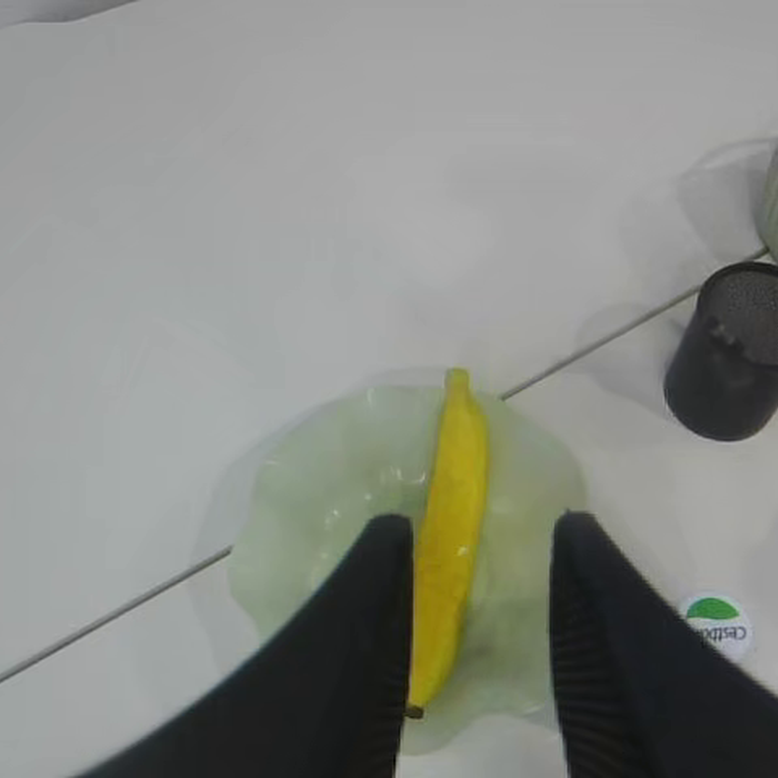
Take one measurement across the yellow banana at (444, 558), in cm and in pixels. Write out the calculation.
True size ≈ 18.7 cm
Edge pixels: (418, 716), (472, 397)
Apparent size = √((472 − 418)² + (716 − 397)²) = 324 px
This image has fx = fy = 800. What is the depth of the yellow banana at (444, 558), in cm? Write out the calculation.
Distance = focal length × true size / apparent size = 800 × 18.7 / 324 = 46.2 cm
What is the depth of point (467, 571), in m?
0.489
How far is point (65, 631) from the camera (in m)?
0.497
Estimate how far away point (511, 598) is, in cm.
49.9
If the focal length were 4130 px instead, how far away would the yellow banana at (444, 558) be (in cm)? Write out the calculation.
Distance = focal length × true size / apparent size = 4130 × 18.7 / 324 = 238.4 cm
